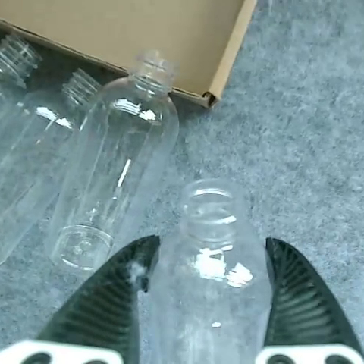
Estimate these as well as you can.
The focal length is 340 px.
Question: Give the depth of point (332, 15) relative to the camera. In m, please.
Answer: I'd say 0.187 m.

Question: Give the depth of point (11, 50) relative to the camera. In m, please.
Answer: I'd say 0.176 m.

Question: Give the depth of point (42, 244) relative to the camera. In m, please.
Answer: I'd say 0.207 m.

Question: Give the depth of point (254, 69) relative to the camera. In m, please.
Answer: I'd say 0.192 m.

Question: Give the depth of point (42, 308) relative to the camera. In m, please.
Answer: I'd say 0.210 m.

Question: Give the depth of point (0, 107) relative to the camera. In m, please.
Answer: I'd say 0.203 m.

